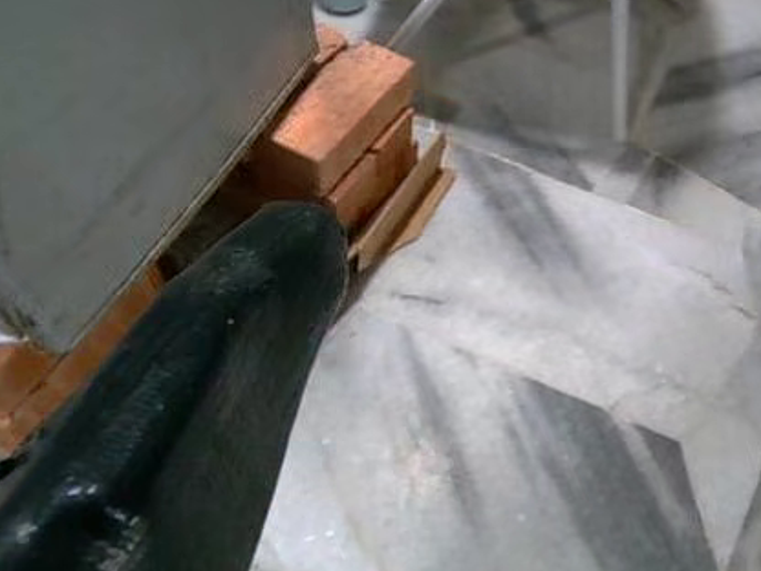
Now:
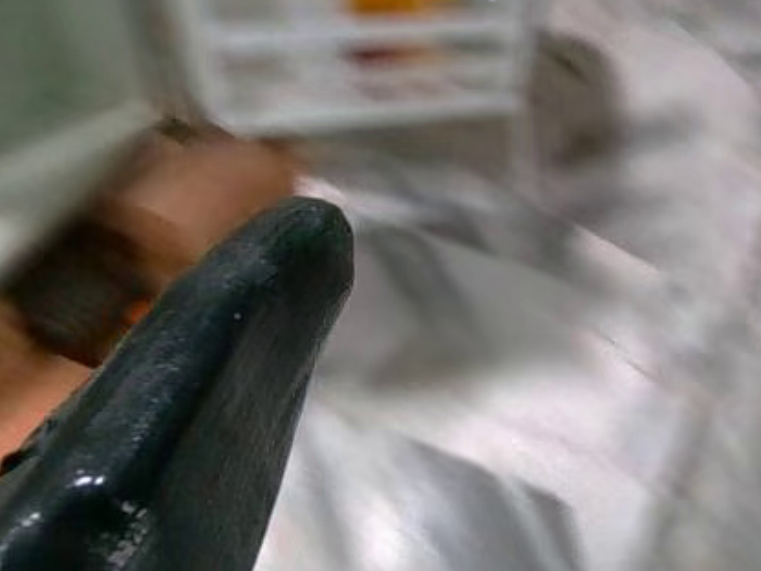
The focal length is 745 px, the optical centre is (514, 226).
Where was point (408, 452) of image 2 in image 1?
[523, 390]
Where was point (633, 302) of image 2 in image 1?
[738, 245]
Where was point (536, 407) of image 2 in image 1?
[646, 348]
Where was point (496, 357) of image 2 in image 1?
[604, 297]
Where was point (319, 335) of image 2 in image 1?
on the gripper
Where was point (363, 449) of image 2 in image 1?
[477, 383]
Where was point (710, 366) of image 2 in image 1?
out of view
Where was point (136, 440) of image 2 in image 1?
on the gripper
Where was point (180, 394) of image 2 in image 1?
on the gripper
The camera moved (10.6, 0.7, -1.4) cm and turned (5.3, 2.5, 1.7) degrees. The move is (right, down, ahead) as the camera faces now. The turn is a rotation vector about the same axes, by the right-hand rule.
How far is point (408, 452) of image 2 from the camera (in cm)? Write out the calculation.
In image 1: (523, 390)
Lens distortion: small
Without the rotation = (523, 390) rotated by (-5.3, -2.5, -1.7) degrees = (496, 464)
Parallax in x = 496 - 408 = 88 px
Pixels from centre = 496 - 514 = -18 px
Depth = (focal length · move right - pixels from centre · move ahead) / parallax = (745 · 10.6 - (-18) · (-1.4)) / 88 = (7897 - 25.2) / 88 = 7871.8 / 88 = 89.5 cm
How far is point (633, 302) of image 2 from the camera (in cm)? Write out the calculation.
In image 1: (738, 245)
Lens distortion: small
Without the rotation = (738, 245) rotated by (-5.3, -2.5, -1.7) degrees = (706, 308)
Parallax in x = 706 - 633 = 73 px
Pixels from centre = 706 - 514 = 192 px
Depth = (focal length · move right - pixels from centre · move ahead) / parallax = (745 · 10.6 - 192 · (-1.4)) / 73 = (7897 - (-268.8)) / 73 = 8165.8 / 73 = 111.9 cm
